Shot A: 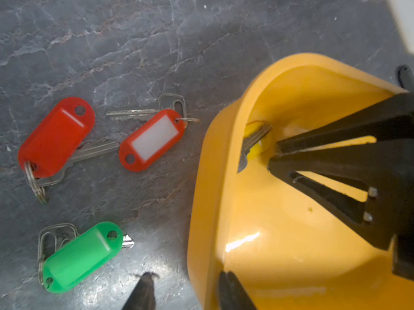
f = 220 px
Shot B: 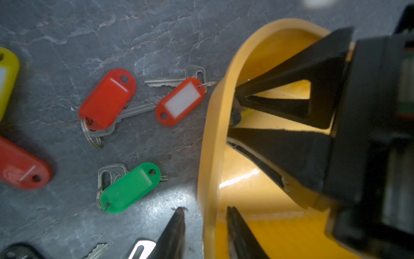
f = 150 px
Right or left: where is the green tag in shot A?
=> left
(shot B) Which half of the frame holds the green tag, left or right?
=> left
